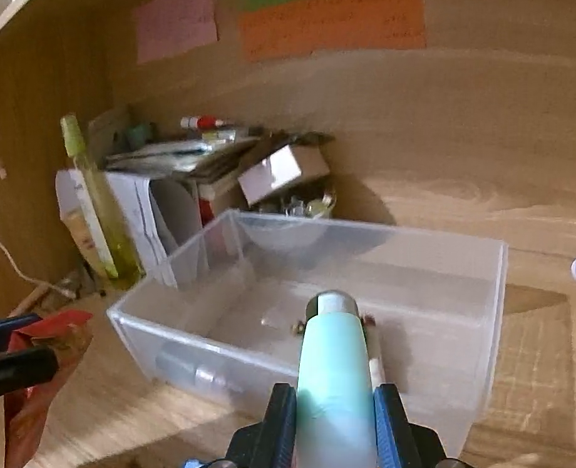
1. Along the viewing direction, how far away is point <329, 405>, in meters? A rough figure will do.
0.10 meters
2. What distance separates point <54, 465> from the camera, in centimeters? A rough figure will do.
23 centimeters
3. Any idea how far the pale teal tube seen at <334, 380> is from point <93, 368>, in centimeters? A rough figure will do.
31 centimeters
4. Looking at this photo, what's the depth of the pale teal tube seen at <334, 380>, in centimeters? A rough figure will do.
11 centimeters
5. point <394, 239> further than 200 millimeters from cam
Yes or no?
Yes
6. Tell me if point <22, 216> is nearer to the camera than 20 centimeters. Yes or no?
No
